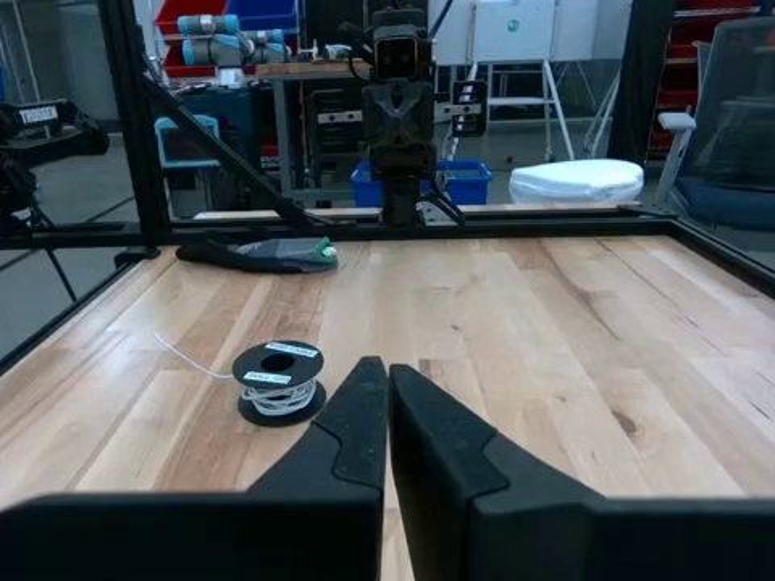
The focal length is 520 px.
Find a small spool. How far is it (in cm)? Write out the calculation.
Position in the image: (276, 365)
Opposite edges: (277, 341), (281, 426)
Apparent size = √((281 - 277)² + (426 - 341)²) = 85 px
True size ≈ 6.6 cm
Distance = focal length × true size / apparent size = 520 × 6.6 / 85 = 40.4 cm
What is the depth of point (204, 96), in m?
2.378
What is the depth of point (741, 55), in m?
1.901
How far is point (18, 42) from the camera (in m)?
4.463
